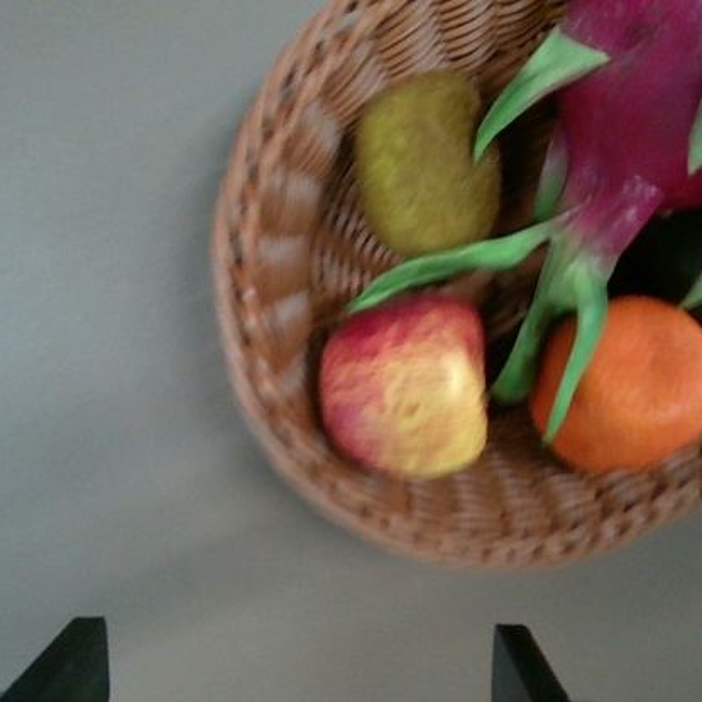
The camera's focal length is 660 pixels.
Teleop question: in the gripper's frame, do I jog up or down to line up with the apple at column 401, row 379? Up
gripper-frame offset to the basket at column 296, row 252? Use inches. Left: 0.3 in, then up: 4.7 in, then forward: 4.6 in
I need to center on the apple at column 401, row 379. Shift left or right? Right
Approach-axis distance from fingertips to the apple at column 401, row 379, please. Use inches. ~2.9 in
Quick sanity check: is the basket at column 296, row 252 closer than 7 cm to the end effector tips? No
